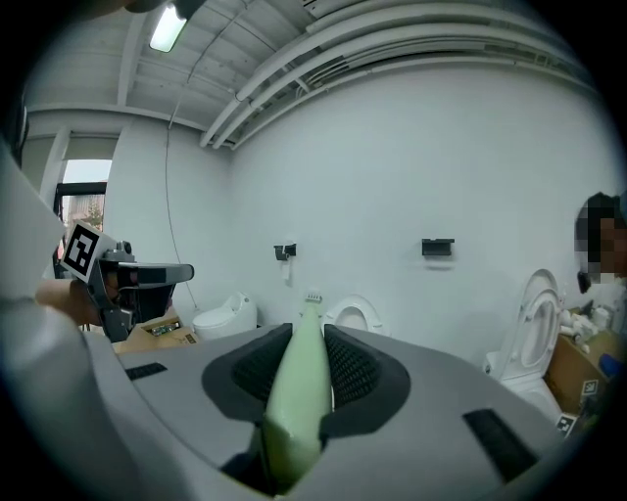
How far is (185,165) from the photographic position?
1385 mm

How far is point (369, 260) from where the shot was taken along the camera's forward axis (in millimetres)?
968

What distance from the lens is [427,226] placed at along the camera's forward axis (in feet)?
2.463

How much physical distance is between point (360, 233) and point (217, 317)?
1478 millimetres

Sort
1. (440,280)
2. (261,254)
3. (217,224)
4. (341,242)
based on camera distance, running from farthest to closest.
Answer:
(217,224)
(261,254)
(341,242)
(440,280)

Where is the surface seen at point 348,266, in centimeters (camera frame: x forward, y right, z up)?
(106.0, 27.9, -10.5)

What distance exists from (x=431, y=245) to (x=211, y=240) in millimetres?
2230

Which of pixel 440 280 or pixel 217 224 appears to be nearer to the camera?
pixel 440 280

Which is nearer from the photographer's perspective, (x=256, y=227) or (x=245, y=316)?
(x=245, y=316)

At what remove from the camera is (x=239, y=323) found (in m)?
1.278

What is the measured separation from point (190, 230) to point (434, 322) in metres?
2.494

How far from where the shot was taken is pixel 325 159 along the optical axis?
1081mm

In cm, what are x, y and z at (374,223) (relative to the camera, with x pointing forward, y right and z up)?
(93.3, 43.2, 19.3)

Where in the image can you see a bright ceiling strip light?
(168, 27)

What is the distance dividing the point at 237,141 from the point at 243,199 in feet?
3.241

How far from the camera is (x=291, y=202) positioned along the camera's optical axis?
4.263 feet

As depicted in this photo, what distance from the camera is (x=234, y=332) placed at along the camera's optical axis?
4.036ft

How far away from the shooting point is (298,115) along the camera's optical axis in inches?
46.82
